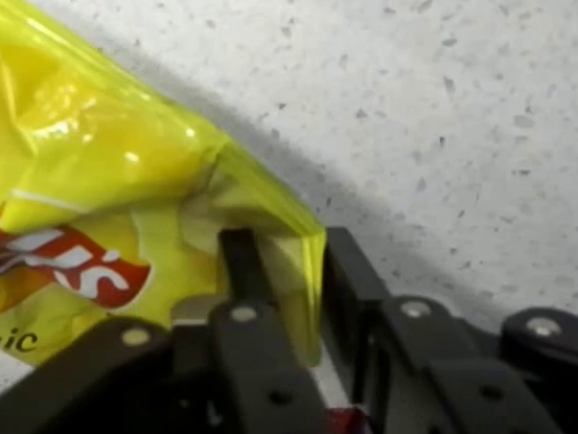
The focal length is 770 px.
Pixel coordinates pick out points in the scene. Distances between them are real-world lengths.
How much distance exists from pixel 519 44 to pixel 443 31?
1.7 cm

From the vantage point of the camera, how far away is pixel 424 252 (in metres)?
0.216

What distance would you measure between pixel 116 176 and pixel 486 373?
7.8 centimetres

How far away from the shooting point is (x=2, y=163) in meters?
0.158

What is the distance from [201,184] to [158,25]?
2.98 inches

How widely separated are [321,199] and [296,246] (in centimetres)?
5.6

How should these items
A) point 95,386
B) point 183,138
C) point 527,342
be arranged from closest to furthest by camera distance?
point 95,386 → point 527,342 → point 183,138

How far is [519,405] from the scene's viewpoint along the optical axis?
10.5cm

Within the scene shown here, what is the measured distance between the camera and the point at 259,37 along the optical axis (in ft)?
0.674

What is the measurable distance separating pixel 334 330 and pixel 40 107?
0.255 ft

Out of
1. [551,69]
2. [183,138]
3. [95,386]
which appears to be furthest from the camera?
[551,69]

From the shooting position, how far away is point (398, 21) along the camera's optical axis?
19.5 centimetres

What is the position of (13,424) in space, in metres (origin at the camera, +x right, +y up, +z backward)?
(-0.036, -0.027, -0.096)

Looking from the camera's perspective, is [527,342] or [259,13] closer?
[527,342]

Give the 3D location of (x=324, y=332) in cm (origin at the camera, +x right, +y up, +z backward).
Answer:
(0.7, -2.5, -17.1)

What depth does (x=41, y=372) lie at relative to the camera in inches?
4.26

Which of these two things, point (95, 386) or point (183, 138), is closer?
point (95, 386)

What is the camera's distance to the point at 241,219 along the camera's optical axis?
0.534 feet

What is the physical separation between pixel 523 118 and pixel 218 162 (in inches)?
3.22

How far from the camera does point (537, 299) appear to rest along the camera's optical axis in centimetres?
21.3

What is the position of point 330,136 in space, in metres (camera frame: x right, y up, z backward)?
(0.011, 0.022, -0.211)

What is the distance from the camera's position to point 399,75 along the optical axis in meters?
0.200
